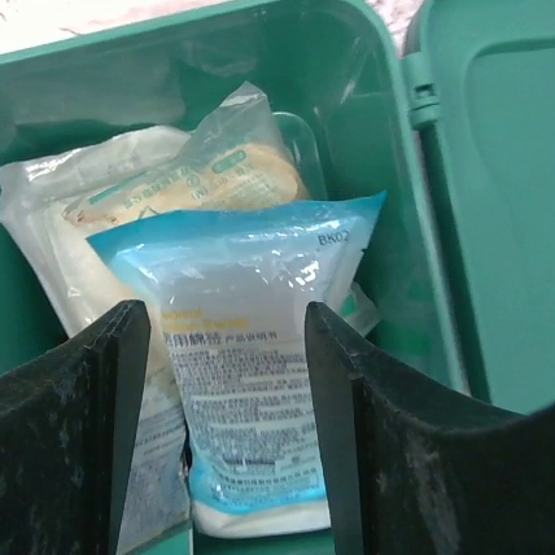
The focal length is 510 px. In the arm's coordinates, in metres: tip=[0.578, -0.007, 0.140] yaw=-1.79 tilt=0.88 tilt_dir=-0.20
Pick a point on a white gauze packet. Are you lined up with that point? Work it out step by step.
White gauze packet: at (232, 279)
Going straight down, the gripper lands at: (229, 304)
Gap right in the image ≈ 0.001 m
Gap up in the image ≈ 0.008 m
Image right, in the arm's axes = (cos(yaw), sin(yaw)) = (cos(-1.79), sin(-1.79)) = (-0.217, -0.976)
Image up, in the arm's axes = (-sin(yaw), cos(yaw)) = (0.976, -0.217)
Move = gap right × image right + gap up × image up = 0.001 × (-0.217, -0.976) + 0.008 × (0.976, -0.217) = (0.008, -0.003) m
New position = tip + move = (0.578, -0.007) + (0.008, -0.003) = (0.586, -0.010) m
Distance to move = √(0.008² + (-0.003)²) = 0.009 m
Lined up (within 0.02 m)? 0.009 < 0.02, so yes
